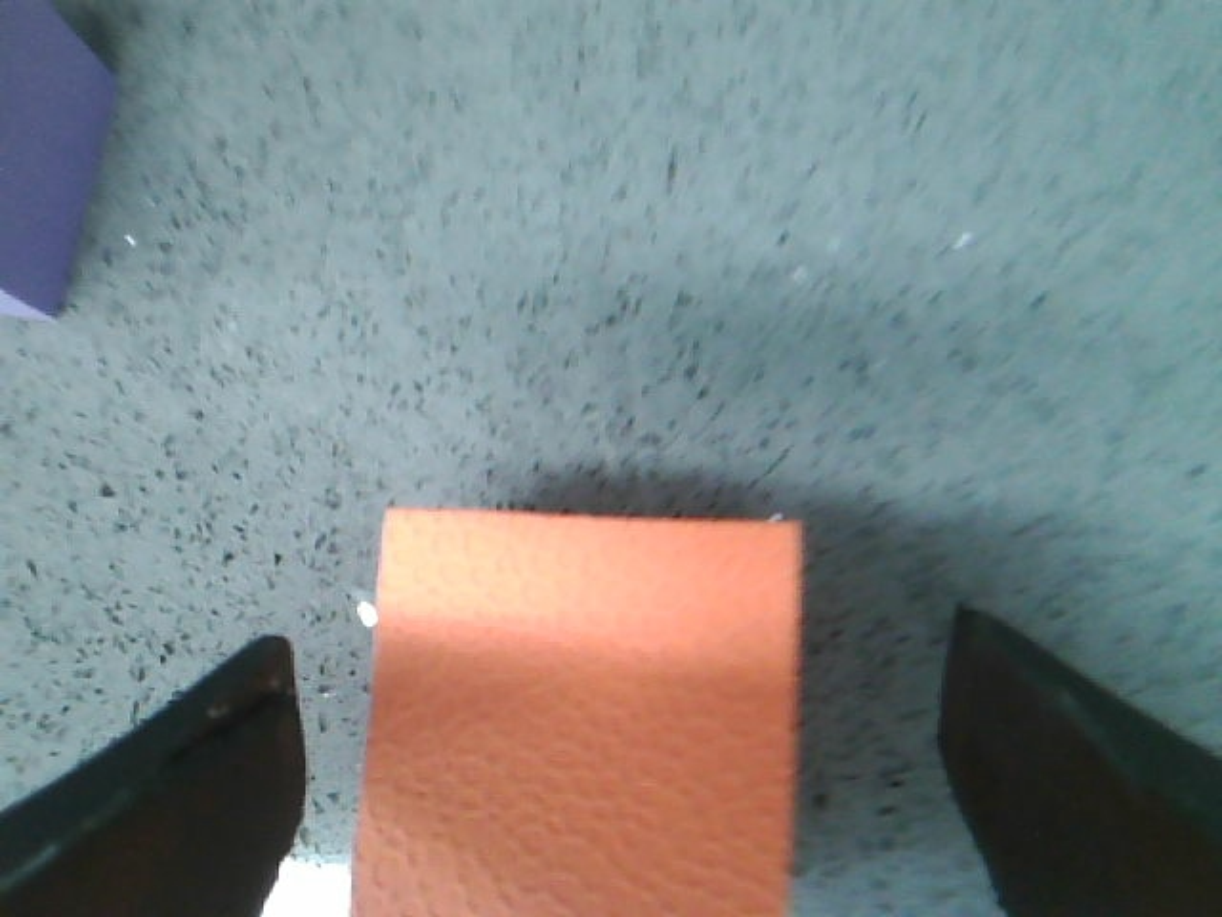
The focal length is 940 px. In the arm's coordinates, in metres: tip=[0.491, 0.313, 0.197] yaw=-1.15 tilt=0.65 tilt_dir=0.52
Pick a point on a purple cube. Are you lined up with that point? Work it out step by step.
Purple cube: at (58, 90)
Spot straight below the gripper: (635, 695)
Gap right in the picture: about -0.119 m
Gap up in the picture: about 0.124 m
Picture right, in the arm's axes = (cos(yaw), sin(yaw)) = (cos(-1.15), sin(-1.15)) = (0.408, -0.913)
Picture up, in the arm's axes = (-sin(yaw), cos(yaw)) = (0.913, 0.408)
Move = gap right * picture right + gap up * picture up = -0.119 * (0.408, -0.913) + 0.124 * (0.913, 0.408) = (0.065, 0.159) m
New position = tip + move = (0.491, 0.313) + (0.065, 0.159) = (0.556, 0.472) m
Length of the move = sqrt(0.065^2 + 0.159^2) = 0.172 m
Lined up (within 0.02 m)? 0.172 >= 0.02, so no
